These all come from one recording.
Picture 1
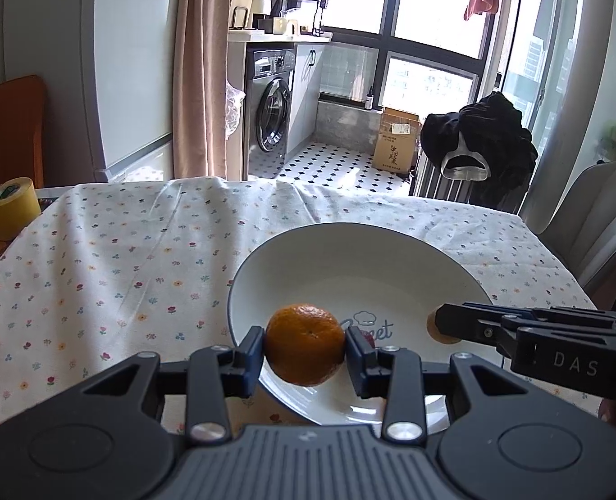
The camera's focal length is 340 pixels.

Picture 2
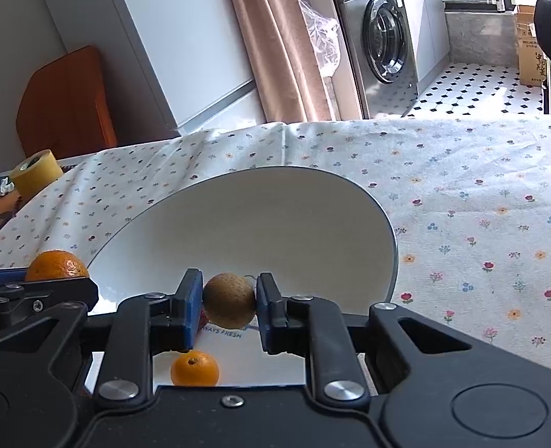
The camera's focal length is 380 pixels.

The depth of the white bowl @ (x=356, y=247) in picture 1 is 306 mm.
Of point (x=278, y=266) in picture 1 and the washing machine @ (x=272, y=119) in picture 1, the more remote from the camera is the washing machine @ (x=272, y=119) in picture 1.
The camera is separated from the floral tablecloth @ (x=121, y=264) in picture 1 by 288 mm.
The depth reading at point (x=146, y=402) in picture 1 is 68 mm.
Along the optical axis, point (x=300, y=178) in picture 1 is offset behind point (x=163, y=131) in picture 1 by 1160 mm.
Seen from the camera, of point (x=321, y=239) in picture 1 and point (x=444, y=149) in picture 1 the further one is point (x=444, y=149) in picture 1.
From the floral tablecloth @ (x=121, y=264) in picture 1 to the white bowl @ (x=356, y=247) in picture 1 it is 225 mm.
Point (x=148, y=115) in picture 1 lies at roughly 899 mm from the camera.
